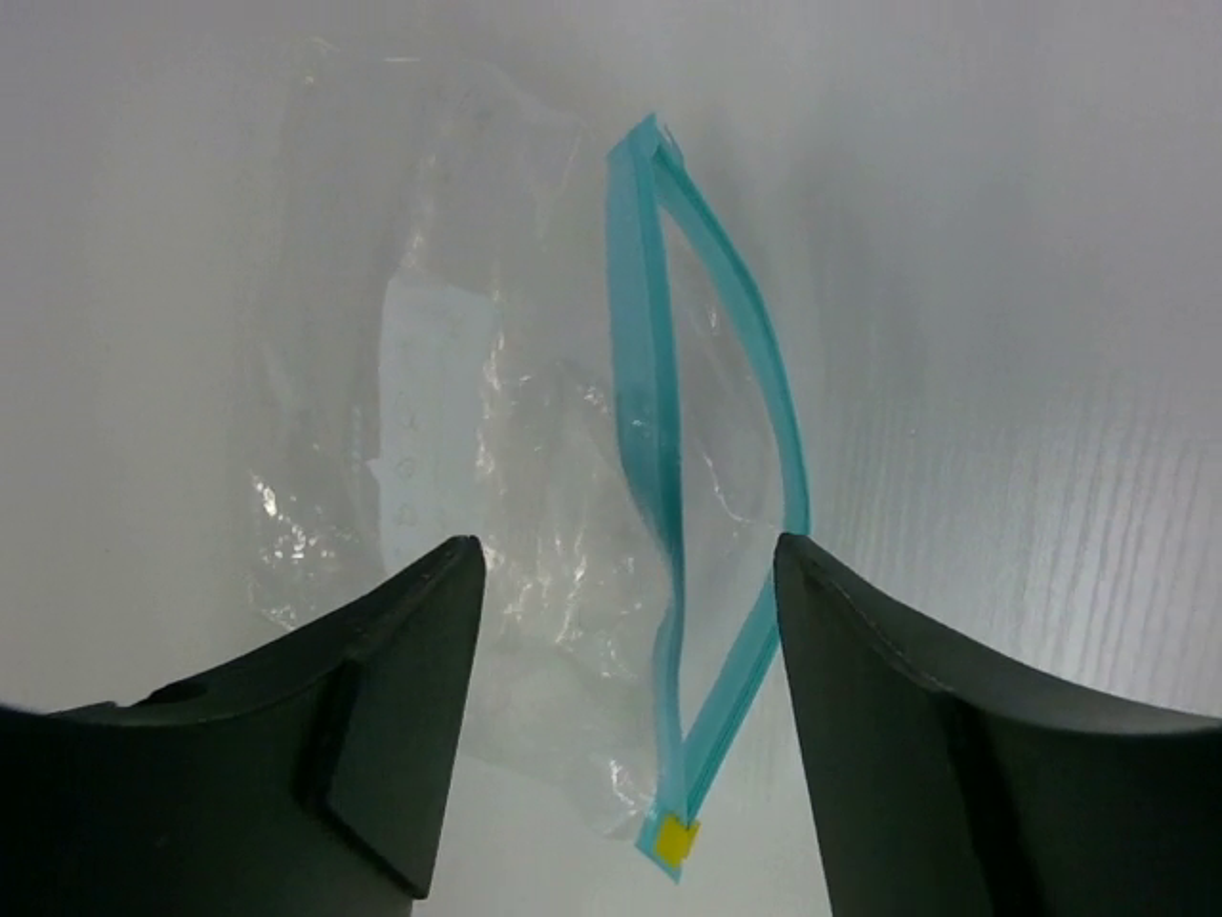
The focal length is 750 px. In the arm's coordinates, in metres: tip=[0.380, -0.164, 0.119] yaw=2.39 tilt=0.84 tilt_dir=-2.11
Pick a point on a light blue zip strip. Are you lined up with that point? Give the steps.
Light blue zip strip: pixel (690, 763)
Going straight down, the gripper lands at: (701, 501)
Gap right in the image ~ 0.002 m
Gap up in the image ~ -0.073 m
Image right, in the arm's axes = (cos(yaw), sin(yaw)) = (cos(2.39), sin(2.39)) = (-0.731, 0.683)
Image up, in the arm's axes = (-sin(yaw), cos(yaw)) = (-0.683, -0.731)
Move = gap right * image right + gap up * image up = 0.002 * (-0.731, 0.683) + (-0.073) * (-0.683, -0.731) = (0.048, 0.055) m
New position = tip + move = (0.380, -0.164) + (0.048, 0.055) = (0.428, -0.109) m
Distance to move = sqrt(0.048**2 + 0.055**2) = 0.073 m
Lined up (within 0.02 m)? 0.073 >= 0.02, so no
